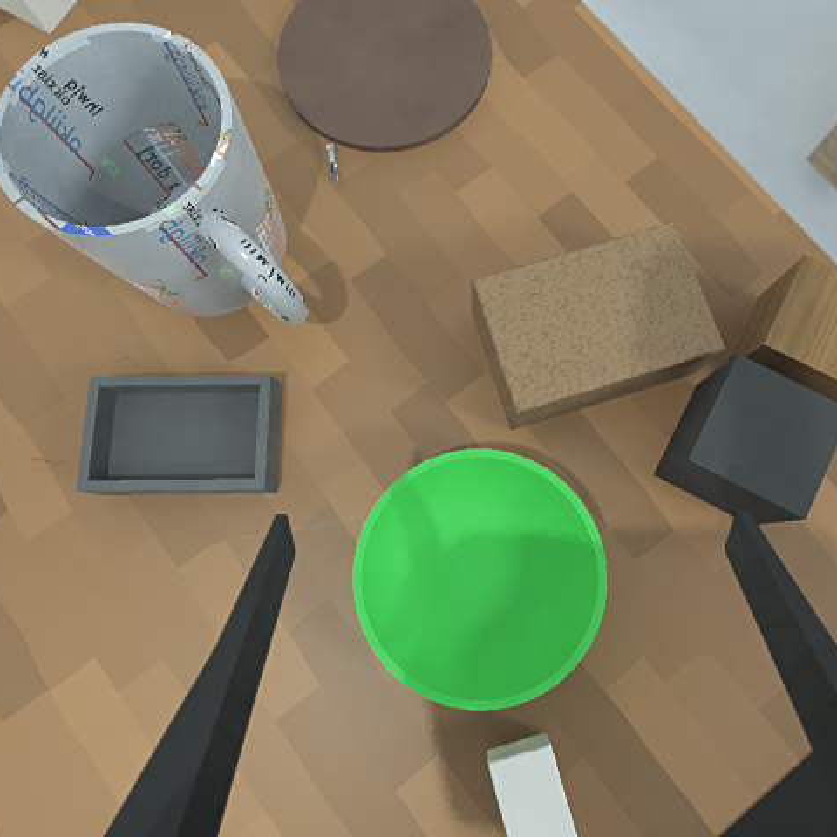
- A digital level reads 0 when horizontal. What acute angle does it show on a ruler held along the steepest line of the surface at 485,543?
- 0 degrees
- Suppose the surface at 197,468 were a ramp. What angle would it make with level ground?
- 0 degrees
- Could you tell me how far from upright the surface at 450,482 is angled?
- 38 degrees
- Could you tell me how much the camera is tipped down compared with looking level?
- 77 degrees
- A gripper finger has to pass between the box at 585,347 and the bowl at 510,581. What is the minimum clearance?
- 1.3 cm
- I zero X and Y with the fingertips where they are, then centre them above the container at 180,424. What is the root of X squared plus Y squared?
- 12.5 cm
